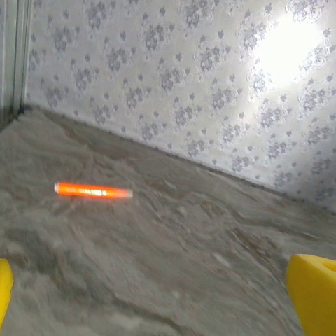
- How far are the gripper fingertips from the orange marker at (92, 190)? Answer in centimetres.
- The gap is 38 centimeters.
